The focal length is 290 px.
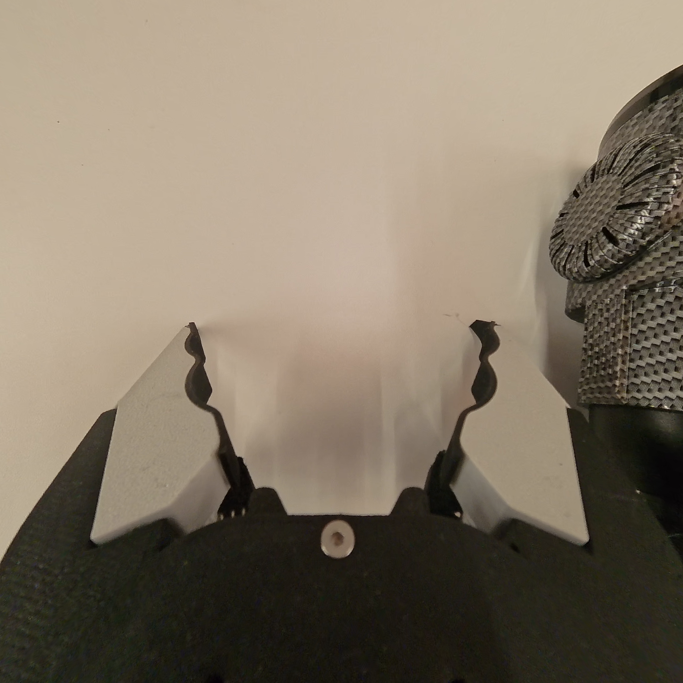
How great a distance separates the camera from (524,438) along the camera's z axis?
0.236 feet

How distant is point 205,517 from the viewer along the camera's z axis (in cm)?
6.6

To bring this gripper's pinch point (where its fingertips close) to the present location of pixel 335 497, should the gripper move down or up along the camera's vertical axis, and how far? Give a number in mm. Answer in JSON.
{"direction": "down", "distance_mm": 86}

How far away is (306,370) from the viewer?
140mm

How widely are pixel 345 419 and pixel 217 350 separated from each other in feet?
0.235

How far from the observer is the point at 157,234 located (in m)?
0.153

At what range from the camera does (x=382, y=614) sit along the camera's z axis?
41 mm

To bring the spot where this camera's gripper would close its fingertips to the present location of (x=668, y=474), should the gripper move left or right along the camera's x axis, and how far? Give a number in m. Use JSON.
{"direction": "right", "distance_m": 0.101}

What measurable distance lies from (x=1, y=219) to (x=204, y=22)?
16.4cm

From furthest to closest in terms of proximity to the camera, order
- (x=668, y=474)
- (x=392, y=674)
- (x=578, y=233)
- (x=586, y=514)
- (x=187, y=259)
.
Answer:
(x=187, y=259)
(x=578, y=233)
(x=668, y=474)
(x=586, y=514)
(x=392, y=674)

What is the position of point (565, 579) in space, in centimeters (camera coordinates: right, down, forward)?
(3.8, 4.0, 4.8)

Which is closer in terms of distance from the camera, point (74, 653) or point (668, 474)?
point (74, 653)

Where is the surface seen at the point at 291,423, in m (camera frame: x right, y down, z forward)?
(-0.023, 0.039, 0.135)

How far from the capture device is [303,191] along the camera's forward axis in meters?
0.156

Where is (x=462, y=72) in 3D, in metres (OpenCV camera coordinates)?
(0.070, -0.156, 0.167)

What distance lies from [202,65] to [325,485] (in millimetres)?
245

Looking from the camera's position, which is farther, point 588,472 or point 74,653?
point 588,472

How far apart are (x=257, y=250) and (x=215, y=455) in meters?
0.113

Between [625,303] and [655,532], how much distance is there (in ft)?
0.257

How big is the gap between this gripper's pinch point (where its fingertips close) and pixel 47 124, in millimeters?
202

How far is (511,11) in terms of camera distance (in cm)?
17.3

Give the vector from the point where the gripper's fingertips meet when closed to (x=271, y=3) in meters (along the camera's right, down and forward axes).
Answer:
(-0.044, -0.194, 0.025)

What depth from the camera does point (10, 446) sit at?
13.5 centimetres

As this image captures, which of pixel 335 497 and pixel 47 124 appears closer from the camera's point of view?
pixel 335 497

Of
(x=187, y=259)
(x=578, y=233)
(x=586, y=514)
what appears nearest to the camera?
(x=586, y=514)

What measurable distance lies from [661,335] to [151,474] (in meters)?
0.147

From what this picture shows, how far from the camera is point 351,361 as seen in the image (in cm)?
14.0
